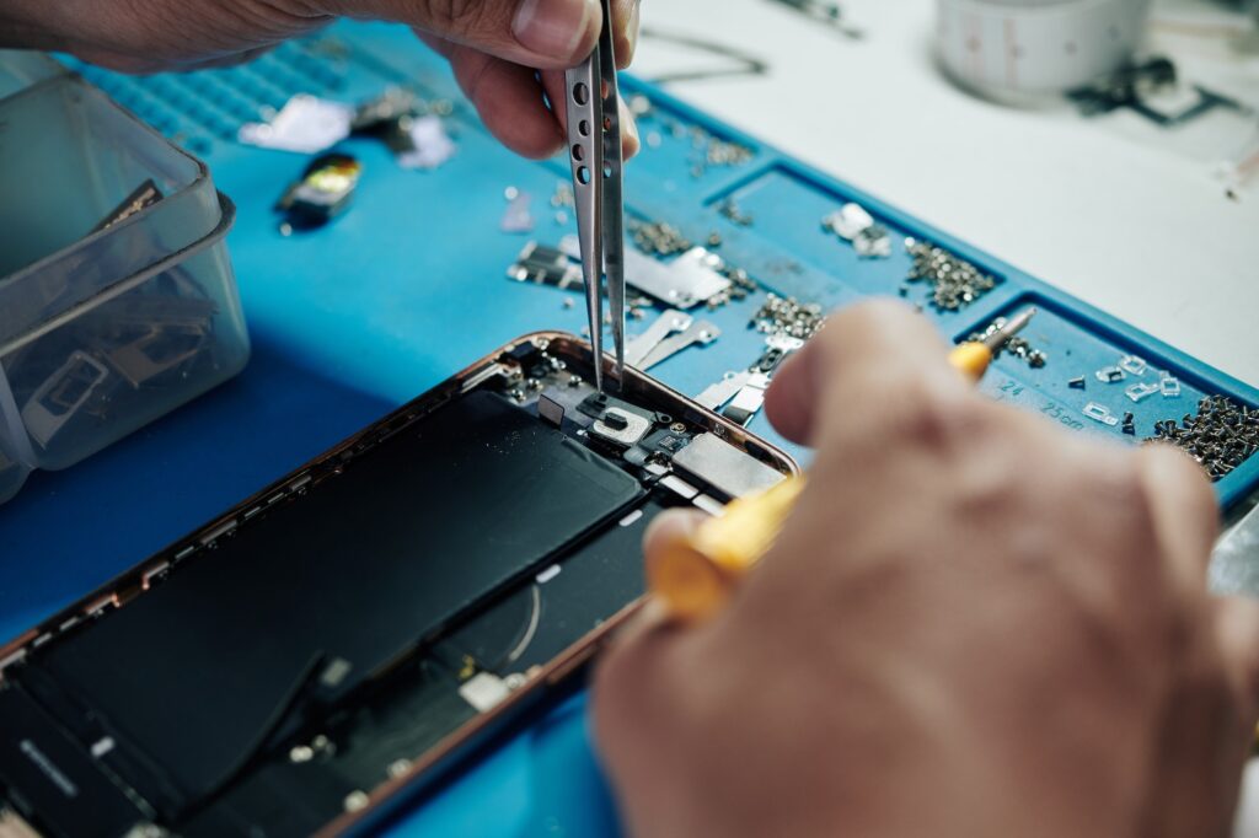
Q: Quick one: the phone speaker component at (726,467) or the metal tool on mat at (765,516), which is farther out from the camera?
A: phone speaker component
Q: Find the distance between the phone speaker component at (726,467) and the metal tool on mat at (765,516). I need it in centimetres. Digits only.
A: 6.8
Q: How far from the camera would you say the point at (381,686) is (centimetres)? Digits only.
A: 32.9
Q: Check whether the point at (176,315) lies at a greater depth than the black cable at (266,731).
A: Yes.
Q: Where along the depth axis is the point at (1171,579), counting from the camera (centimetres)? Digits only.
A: 26.6
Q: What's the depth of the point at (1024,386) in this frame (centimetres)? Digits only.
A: 40.8
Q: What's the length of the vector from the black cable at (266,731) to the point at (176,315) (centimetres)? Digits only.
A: 11.3
